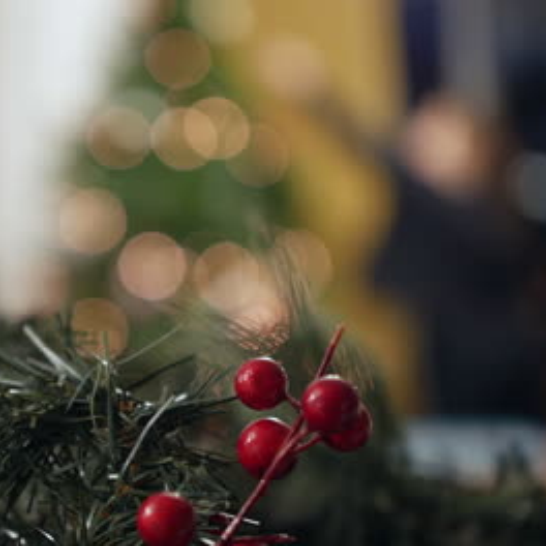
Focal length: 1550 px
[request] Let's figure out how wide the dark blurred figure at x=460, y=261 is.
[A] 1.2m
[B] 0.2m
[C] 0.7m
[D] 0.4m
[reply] [D]
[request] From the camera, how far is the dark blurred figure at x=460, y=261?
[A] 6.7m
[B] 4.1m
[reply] [B]
